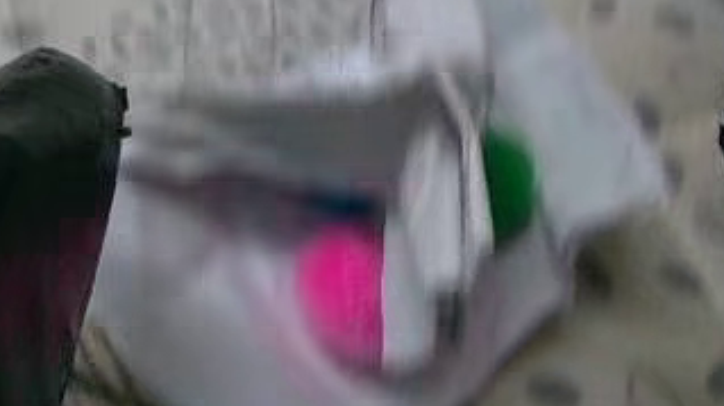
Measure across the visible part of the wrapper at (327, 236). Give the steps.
Actual size ≈ 9.5 cm
Edge pixels: (133, 376), (585, 53)
Size in the image = √((585 − 133)² + (376 − 53)²) = 556 px
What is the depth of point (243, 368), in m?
0.135
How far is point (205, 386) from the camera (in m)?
0.133
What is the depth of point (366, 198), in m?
0.139
